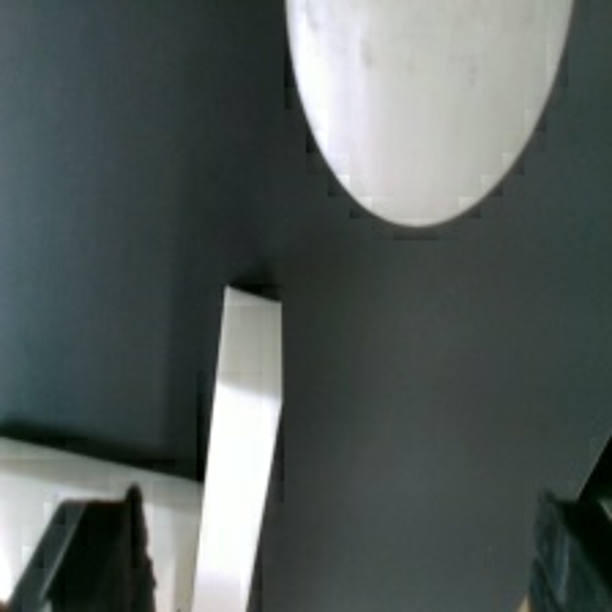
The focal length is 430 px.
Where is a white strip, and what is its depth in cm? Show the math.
Location: (247, 452)
Opposite edges: (207, 448), (273, 455)
Apparent size = sqrt((273 - 207)^2 + (455 - 448)^2) = 66 px
Physical size ≈ 2.1 cm
Distance from the camera = focal length * physical size / apparent size = 430 * 2.1 / 66 = 13.7 cm
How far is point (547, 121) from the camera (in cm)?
14.4
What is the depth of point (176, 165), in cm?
14.0
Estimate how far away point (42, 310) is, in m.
0.154
